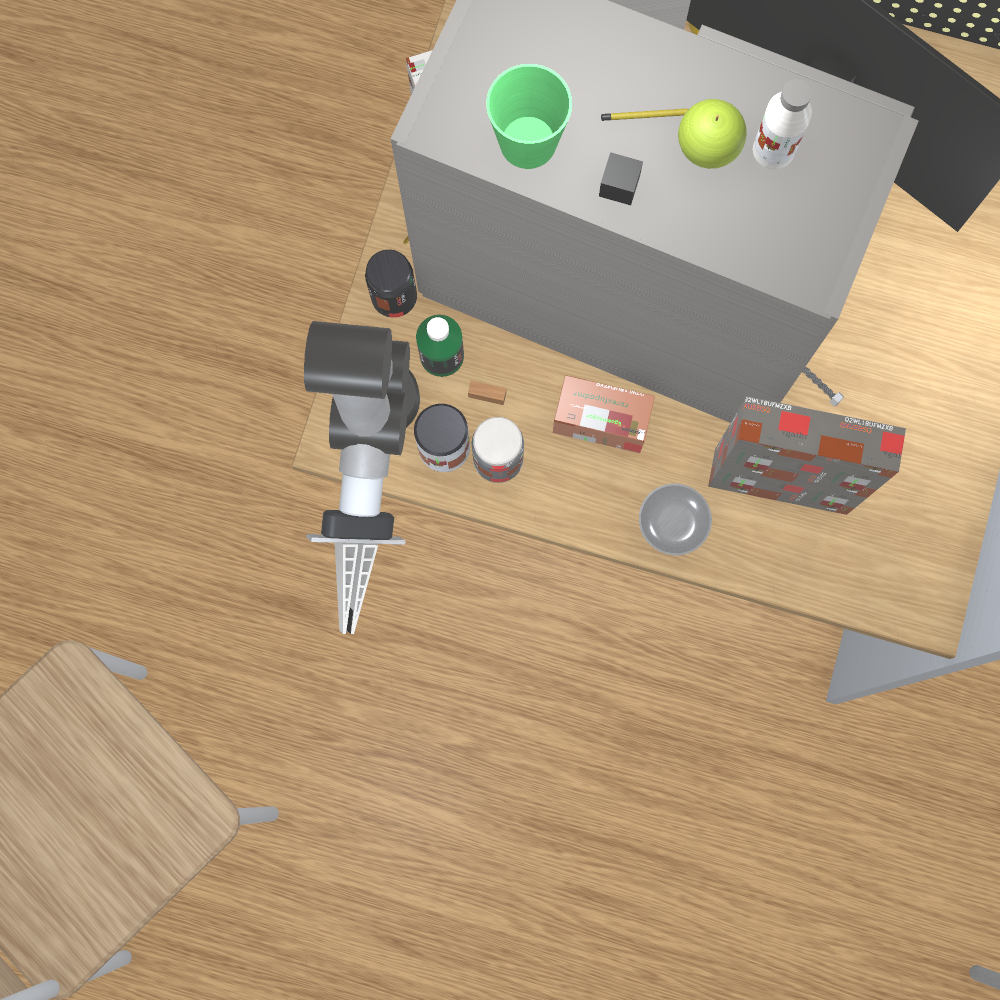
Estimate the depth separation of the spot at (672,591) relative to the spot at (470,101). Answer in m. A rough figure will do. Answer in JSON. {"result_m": 1.3}
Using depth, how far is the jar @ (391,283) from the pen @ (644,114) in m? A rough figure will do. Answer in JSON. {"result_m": 0.5}
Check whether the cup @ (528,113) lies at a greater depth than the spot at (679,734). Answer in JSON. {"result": false}
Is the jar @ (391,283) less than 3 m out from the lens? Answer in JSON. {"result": true}
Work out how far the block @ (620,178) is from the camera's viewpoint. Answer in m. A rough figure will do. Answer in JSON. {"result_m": 1.6}
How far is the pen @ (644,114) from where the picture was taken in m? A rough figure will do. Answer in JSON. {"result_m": 1.7}
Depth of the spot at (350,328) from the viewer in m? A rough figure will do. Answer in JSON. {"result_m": 1.7}
